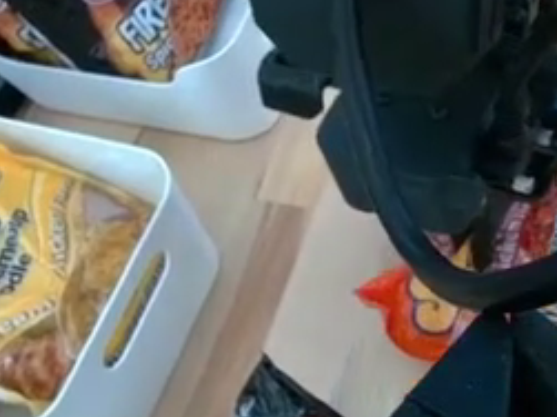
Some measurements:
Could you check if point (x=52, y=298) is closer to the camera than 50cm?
yes
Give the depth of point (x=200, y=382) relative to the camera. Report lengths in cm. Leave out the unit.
38.6
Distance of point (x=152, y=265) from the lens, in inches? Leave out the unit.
13.8
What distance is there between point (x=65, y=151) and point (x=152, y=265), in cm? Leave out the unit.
8.4
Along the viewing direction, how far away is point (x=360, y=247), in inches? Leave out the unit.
15.5
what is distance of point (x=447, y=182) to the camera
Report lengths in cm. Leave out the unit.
21.4
